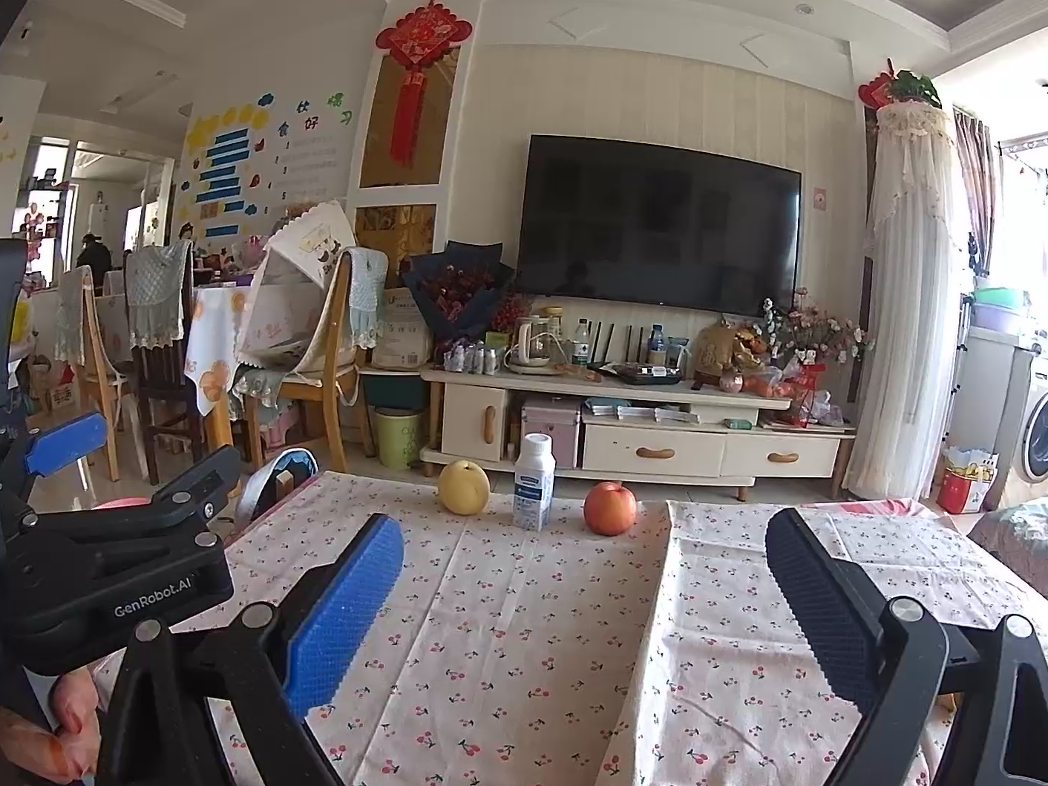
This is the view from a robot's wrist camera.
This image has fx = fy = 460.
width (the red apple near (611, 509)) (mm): 74
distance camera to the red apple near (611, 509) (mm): 627
